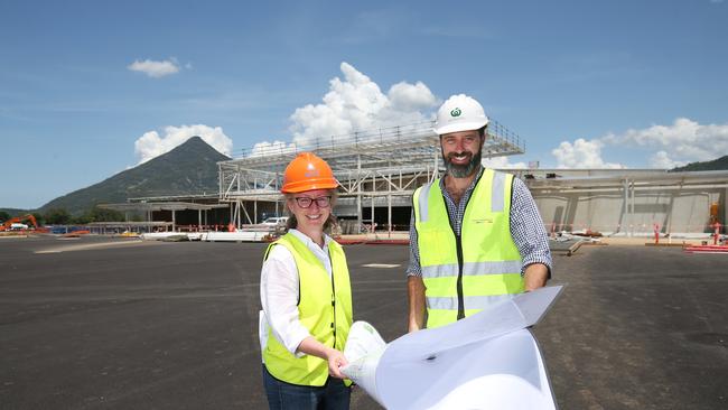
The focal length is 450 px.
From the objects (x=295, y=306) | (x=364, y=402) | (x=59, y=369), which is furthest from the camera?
(x=59, y=369)

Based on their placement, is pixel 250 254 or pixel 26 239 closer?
pixel 250 254

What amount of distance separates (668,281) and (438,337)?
11.7 m

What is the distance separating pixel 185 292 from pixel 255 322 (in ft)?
12.0

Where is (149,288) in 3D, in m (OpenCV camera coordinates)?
(-5.16, 2.01, 10.92)

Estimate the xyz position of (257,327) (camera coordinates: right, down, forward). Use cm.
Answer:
(-164, 188, 698)

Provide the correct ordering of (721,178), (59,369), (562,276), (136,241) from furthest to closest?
(136,241) > (721,178) > (562,276) > (59,369)

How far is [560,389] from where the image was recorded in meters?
4.36

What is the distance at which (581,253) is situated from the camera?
18578mm

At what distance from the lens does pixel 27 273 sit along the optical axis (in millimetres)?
14266

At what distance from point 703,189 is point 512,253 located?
1298 inches

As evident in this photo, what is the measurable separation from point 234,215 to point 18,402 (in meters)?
41.2

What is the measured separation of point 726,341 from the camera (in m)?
5.91

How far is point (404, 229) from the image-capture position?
40.6 meters

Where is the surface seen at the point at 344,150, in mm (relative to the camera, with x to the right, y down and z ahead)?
(-1482, -4107, 34344)

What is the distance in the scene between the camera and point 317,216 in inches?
90.7

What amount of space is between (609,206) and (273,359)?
109 ft

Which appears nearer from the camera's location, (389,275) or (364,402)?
(364,402)

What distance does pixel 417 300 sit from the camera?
262cm

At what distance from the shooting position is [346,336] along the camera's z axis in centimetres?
231

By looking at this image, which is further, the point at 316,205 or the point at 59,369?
the point at 59,369

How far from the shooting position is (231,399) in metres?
4.23

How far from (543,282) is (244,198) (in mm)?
40609
